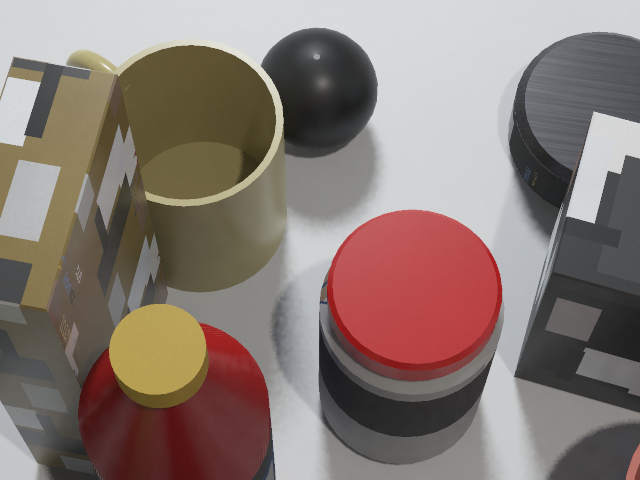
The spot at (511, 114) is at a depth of 69.6cm.
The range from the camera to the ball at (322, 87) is 66.1cm.
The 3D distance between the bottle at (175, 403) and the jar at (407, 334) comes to 11.2cm.
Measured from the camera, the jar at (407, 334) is 54.3cm away.
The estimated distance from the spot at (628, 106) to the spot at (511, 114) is 5.4cm.
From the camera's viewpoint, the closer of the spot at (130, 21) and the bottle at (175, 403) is the bottle at (175, 403).
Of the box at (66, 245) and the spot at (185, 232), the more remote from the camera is the spot at (185, 232).
